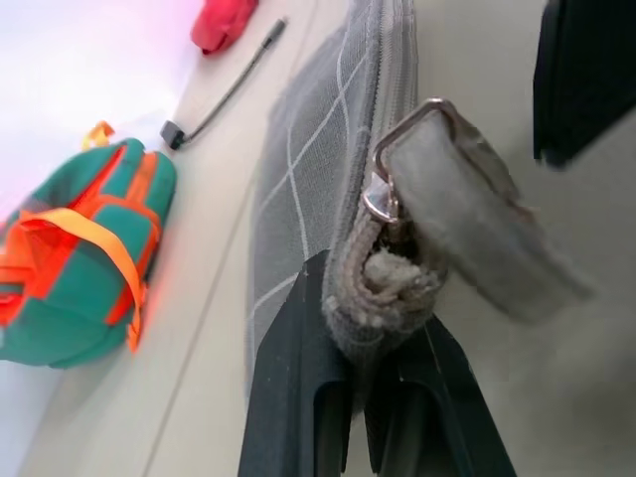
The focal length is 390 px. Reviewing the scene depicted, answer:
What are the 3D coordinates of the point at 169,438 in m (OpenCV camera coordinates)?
(-0.093, 0.125, 0.243)

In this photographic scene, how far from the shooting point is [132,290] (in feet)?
1.034

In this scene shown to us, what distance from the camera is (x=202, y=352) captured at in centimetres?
25.4

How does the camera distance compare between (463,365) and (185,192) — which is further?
(185,192)

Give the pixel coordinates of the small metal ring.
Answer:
(383, 198)

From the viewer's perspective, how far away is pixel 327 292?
0.065m

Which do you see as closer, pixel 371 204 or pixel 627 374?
pixel 371 204

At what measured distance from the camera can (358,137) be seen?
9.3 centimetres

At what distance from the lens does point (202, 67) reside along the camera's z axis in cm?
60.4

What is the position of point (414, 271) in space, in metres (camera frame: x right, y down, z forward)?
(0.015, 0.005, 0.061)

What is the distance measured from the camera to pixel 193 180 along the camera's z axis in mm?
409

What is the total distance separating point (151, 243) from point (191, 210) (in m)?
0.049

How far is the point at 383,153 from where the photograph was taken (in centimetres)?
6.5

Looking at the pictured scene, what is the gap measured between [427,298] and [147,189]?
1.196 feet

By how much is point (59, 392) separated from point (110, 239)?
0.283 metres

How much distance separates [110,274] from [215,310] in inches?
4.41

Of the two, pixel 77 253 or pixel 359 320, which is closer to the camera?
pixel 359 320

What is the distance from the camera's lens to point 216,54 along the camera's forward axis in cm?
58.5
